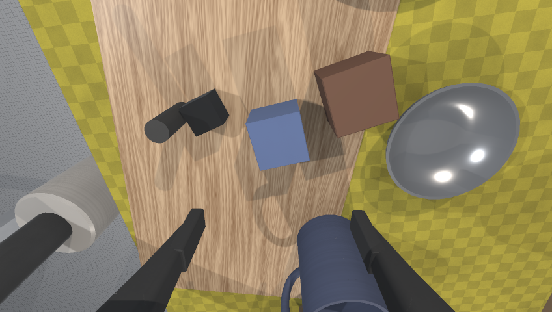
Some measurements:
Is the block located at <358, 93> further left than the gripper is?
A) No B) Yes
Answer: A
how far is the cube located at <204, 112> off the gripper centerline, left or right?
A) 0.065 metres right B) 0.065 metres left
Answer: B
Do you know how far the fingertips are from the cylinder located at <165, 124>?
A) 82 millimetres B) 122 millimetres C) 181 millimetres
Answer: B
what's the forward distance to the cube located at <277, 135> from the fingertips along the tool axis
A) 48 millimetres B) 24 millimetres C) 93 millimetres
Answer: C
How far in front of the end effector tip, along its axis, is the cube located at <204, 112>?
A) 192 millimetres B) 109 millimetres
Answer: B
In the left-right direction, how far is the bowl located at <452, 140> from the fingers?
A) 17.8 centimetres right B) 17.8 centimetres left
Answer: A
